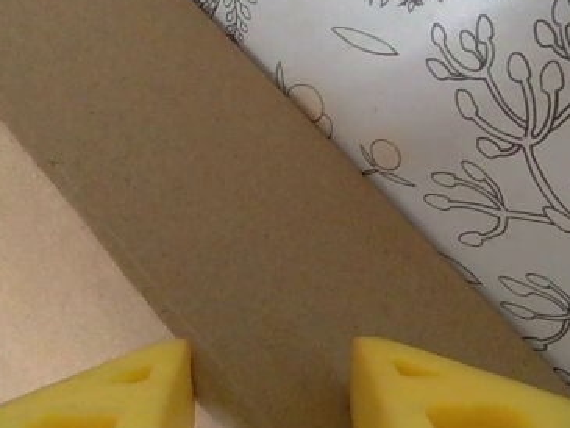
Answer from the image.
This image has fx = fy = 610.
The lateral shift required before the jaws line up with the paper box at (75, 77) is 3.6 centimetres left.
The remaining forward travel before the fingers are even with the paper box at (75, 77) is 3.6 centimetres.
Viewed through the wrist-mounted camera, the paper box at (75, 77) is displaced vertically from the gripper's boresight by 3.5 centimetres up.
